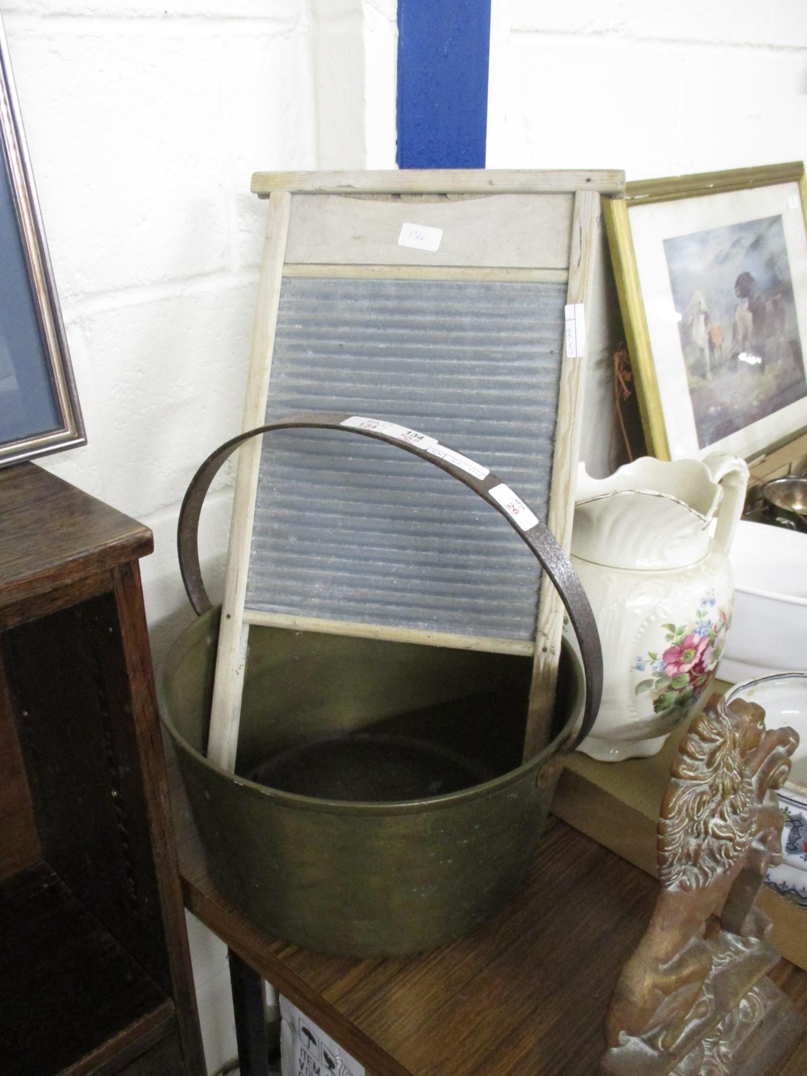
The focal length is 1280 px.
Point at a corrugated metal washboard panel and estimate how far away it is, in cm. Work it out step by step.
Position in the image: (389, 494)
Endpoints: (366, 623), (446, 281)
Size in pixels = sqrt((446 - 366)^2 + (623 - 281)^2) = 351 px
Actual size: about 28.3 cm
Depth = focal length * actual size / size in pixels = 1280 * 28.3 / 351 = 103.2 cm
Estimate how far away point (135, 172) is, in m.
1.06
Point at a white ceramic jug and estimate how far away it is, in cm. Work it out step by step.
Position in the image: (655, 590)
Endpoints: (638, 753), (670, 463)
Size in pixels = sqrt((670 - 638)^2 + (753 - 463)^2) = 292 px
Actual size: about 24.1 cm
Depth = focal length * actual size / size in pixels = 1280 * 24.1 / 292 = 105.6 cm
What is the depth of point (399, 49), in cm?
113.7
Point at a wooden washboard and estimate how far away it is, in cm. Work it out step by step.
Position in the image: (423, 364)
Endpoints: (229, 768), (471, 170)
Size in pixels = sqrt((471 - 229)^2 + (768 - 170)^2) = 645 px
Actual size: about 52.0 cm
Depth = focal length * actual size / size in pixels = 1280 * 52.0 / 645 = 103.2 cm
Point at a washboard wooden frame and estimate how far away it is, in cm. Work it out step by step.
Position in the image: (337, 255)
Endpoints: (229, 767), (462, 173)
Size in pixels = sqrt((462 - 229)^2 + (767 - 173)^2) = 638 px
Actual size: about 51.4 cm
Depth = focal length * actual size / size in pixels = 1280 * 51.4 / 638 = 103.1 cm
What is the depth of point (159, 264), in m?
1.09
